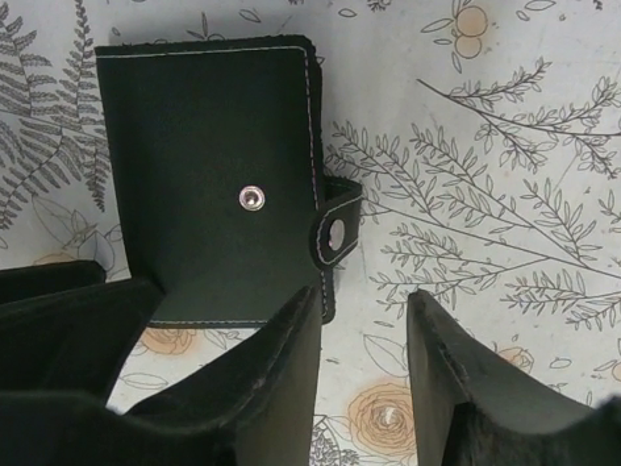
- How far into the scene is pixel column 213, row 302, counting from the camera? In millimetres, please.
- about 218mm
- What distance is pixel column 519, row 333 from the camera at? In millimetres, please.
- about 220mm
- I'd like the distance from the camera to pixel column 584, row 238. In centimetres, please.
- about 20.1cm
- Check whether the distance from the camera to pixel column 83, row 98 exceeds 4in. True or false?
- true
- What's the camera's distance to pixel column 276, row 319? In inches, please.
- about 4.8in
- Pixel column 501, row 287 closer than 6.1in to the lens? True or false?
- false
